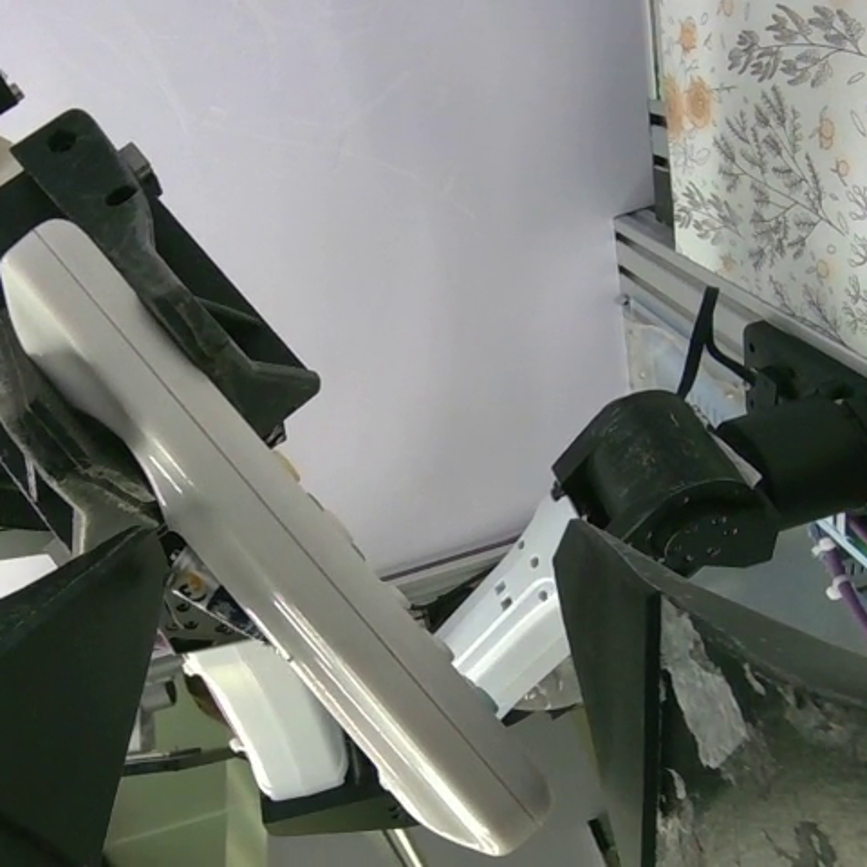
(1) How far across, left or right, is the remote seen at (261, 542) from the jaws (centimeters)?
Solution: 1.6 centimeters to the left
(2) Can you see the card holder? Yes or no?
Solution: No
